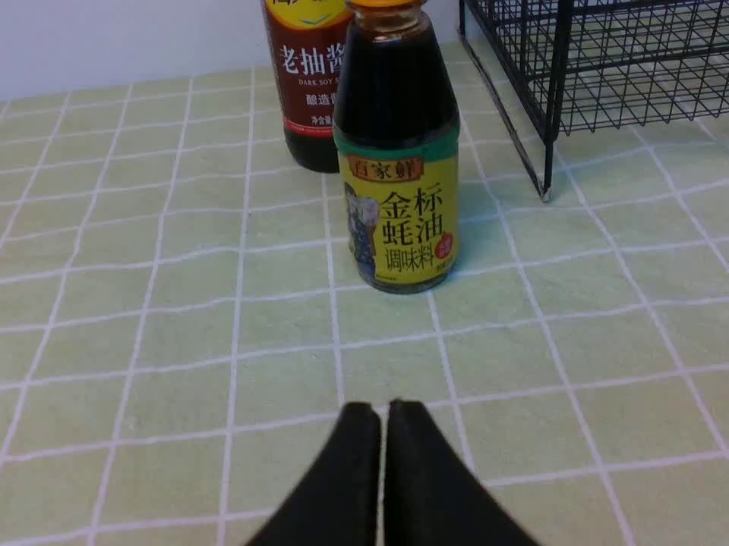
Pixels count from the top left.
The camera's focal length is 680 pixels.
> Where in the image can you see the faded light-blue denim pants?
I can't tell, because I don't see any faded light-blue denim pants.
